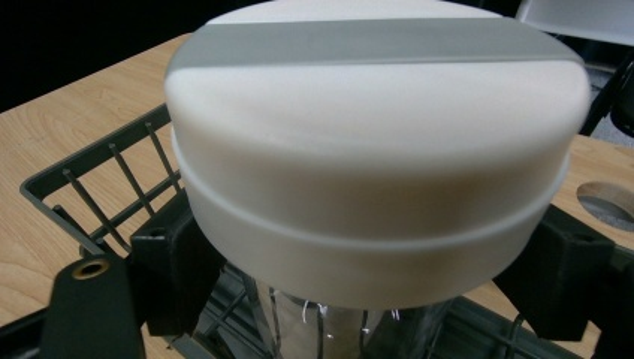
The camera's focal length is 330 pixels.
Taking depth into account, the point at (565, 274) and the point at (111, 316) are 8 cm apart.
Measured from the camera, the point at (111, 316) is 5 cm away.
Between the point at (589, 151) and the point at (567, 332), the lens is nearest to the point at (567, 332).
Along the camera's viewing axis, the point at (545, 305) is 7 cm out.
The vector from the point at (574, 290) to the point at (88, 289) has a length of 9 cm.
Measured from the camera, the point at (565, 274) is 6 cm away.
